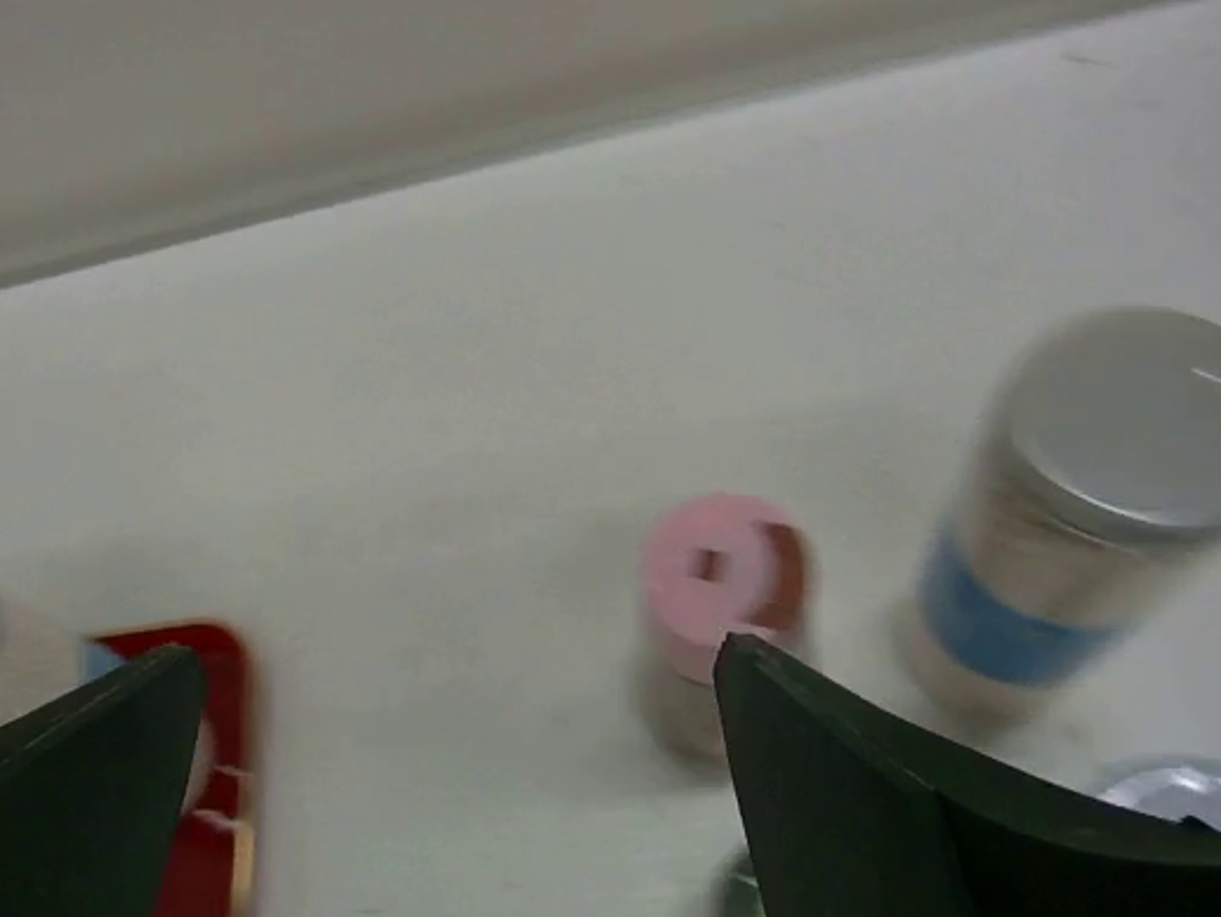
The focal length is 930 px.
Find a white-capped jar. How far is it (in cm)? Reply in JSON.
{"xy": [1104, 472], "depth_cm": 20.7}
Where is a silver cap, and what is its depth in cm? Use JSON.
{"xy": [1120, 413], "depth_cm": 21.1}
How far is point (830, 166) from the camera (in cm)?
45.7
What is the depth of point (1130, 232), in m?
0.401
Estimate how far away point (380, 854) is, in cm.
35.2
